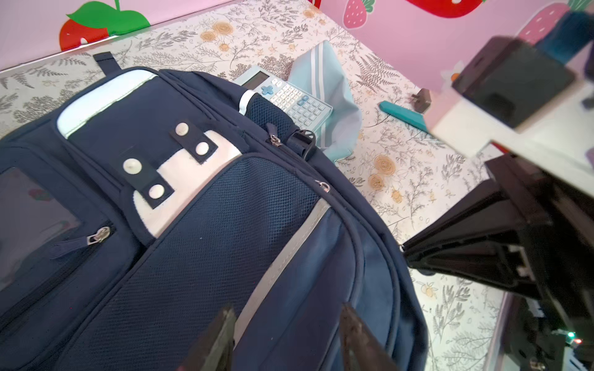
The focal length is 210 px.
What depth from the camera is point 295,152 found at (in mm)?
218

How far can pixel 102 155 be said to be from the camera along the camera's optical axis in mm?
205

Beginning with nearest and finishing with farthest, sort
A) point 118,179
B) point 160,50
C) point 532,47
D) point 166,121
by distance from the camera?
point 532,47 → point 118,179 → point 166,121 → point 160,50

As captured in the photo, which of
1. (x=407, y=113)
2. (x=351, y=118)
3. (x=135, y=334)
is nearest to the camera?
(x=135, y=334)

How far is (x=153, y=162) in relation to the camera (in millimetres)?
213

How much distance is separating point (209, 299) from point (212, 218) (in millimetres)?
63

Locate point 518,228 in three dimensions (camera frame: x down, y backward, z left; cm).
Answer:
(1.7, -11.4, -12.7)

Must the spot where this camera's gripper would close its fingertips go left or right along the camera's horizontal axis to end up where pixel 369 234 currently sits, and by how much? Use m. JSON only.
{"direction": "right", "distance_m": 0.070}

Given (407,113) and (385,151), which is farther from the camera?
(407,113)

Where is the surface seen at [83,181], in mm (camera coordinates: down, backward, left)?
(-13, -199, 196)

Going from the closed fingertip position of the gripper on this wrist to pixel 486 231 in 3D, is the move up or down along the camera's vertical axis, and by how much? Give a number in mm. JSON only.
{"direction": "up", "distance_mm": 30}

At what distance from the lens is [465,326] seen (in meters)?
0.28

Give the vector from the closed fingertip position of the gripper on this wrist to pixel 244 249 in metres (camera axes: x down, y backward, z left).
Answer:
(-0.006, -0.086, 0.037)

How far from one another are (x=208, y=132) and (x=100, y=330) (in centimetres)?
18.4

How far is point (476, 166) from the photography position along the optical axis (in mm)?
400

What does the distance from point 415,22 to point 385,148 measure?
1.018 feet

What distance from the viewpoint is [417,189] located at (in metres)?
0.35

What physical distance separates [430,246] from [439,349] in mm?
191

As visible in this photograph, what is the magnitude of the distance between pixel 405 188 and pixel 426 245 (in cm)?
21.0

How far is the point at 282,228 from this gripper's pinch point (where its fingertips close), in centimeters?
8.9

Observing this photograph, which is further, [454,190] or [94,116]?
[454,190]

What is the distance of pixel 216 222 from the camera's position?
0.19m

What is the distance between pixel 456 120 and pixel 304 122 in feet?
0.75

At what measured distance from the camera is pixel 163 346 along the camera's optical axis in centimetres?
15.3

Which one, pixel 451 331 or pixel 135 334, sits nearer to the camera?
pixel 135 334

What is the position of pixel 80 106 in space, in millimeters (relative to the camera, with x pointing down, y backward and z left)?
(-89, -222, 222)

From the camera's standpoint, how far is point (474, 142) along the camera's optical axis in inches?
4.17
